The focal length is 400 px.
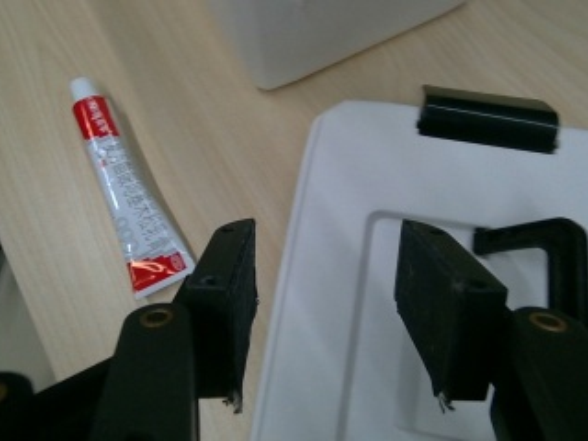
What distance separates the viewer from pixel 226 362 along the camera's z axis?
3.02 inches

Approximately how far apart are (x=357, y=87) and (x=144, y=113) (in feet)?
0.434

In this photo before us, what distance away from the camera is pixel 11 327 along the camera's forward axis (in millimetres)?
282

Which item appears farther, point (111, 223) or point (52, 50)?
point (52, 50)

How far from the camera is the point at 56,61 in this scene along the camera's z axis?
0.846 feet

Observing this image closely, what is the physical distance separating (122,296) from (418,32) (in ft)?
0.786

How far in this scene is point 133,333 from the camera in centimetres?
6.6

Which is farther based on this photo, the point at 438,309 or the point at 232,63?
the point at 232,63

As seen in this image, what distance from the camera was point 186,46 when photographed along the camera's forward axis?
0.257 meters

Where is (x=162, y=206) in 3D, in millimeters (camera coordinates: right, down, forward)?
(-75, -8, 228)

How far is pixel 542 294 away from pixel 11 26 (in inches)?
14.49

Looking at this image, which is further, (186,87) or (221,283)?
(186,87)

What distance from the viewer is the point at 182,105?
24.6 cm

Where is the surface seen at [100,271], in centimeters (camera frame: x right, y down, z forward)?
(-10.7, 2.8, 21.9)

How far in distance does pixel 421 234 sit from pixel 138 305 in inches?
6.69

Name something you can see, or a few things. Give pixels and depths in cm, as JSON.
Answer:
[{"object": "black handle", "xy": [542, 243], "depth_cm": 15.0}, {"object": "black clip", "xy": [487, 118], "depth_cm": 20.0}]

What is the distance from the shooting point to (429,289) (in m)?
0.086

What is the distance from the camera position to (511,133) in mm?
201
